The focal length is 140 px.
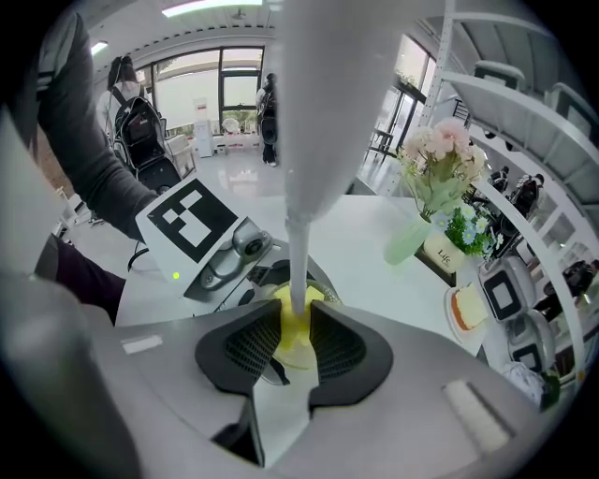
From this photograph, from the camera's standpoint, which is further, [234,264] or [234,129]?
[234,129]

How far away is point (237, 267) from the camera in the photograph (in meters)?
0.110

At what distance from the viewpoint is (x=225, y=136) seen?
8.471 feet

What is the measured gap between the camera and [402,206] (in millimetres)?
513

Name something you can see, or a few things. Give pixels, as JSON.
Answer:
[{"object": "thin white handle", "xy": [298, 235]}]

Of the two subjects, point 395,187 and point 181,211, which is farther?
point 395,187

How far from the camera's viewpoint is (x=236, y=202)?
12.1 cm

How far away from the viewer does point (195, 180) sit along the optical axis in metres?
0.098

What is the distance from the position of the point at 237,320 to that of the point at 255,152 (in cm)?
362.9

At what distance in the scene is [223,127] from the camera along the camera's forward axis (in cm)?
251.5

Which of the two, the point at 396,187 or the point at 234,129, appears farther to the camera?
the point at 234,129

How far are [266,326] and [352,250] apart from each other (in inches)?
10.23

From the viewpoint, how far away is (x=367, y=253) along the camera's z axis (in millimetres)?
302

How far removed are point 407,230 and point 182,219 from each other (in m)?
0.323

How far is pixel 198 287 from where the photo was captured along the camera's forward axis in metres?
0.095

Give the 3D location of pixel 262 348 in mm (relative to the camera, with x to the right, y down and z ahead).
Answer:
(-26, 79, 81)

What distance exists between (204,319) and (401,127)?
581.5 centimetres

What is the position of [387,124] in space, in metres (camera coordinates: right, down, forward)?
(2.747, -3.459, 3.284)
